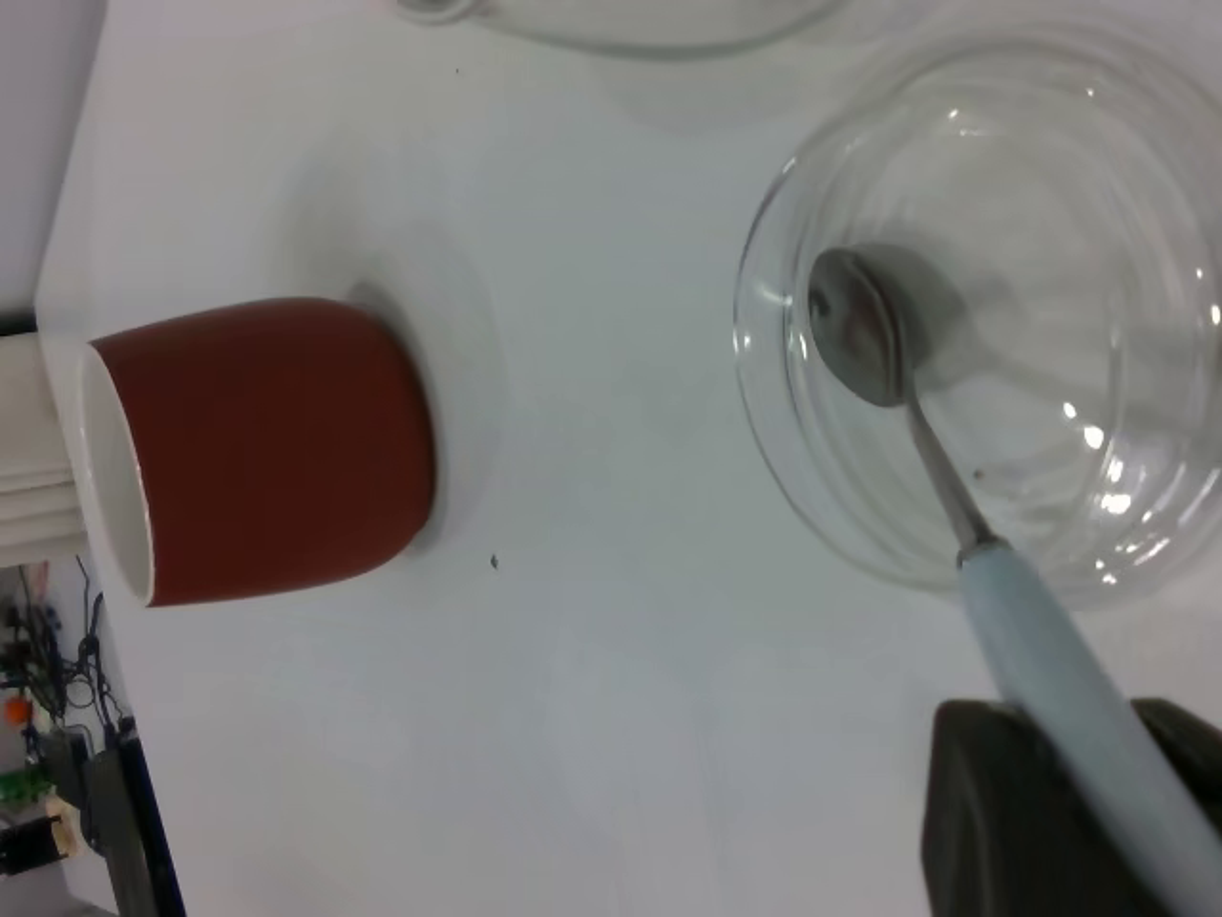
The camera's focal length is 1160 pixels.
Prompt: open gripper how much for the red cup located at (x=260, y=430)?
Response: Something like 0.112 meters.

